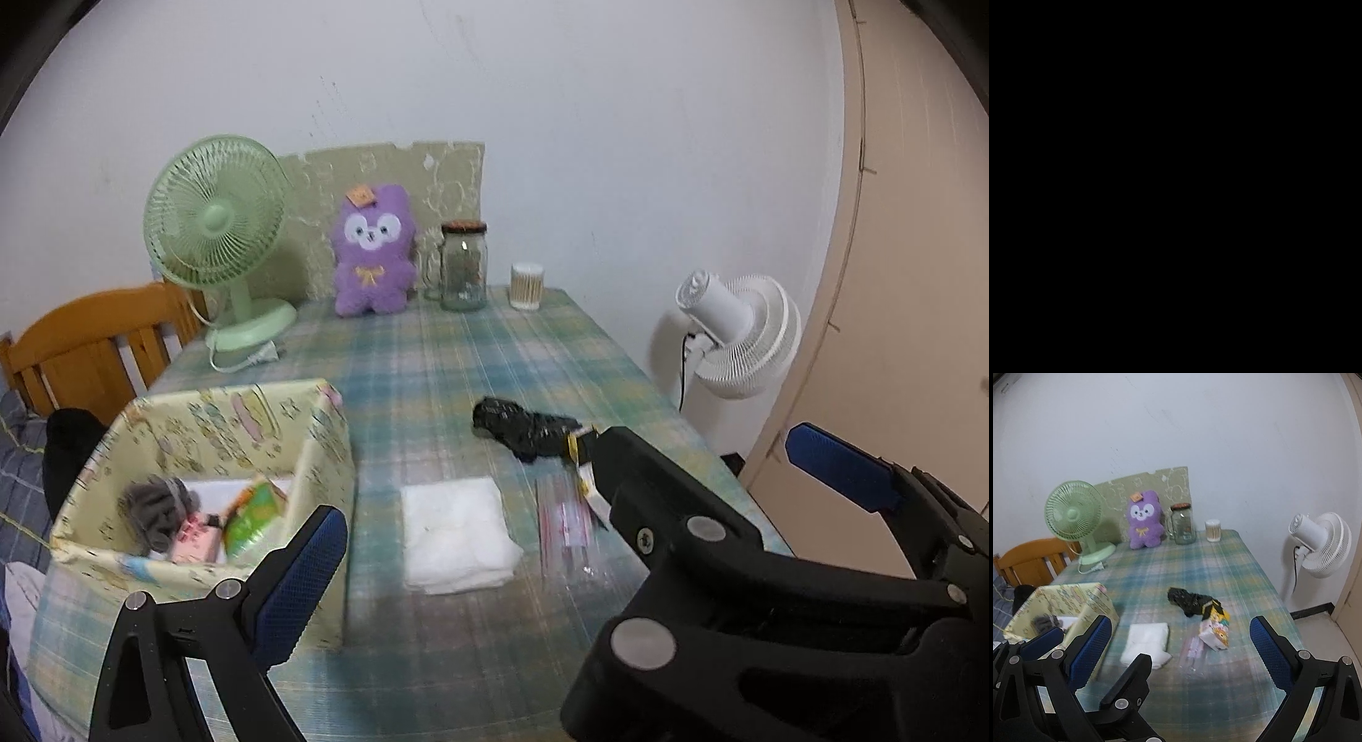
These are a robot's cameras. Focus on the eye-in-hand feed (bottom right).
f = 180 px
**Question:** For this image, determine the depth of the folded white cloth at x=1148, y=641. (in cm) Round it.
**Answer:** 26 centimeters

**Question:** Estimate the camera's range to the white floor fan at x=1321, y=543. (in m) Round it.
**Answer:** 0.51 meters

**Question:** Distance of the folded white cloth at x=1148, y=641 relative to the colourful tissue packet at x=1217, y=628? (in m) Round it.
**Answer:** 0.11 meters

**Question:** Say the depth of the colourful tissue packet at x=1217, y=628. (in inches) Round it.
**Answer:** 10 inches

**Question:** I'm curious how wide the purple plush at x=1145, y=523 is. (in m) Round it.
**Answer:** 0.13 meters

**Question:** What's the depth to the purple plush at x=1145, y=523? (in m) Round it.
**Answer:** 0.61 meters

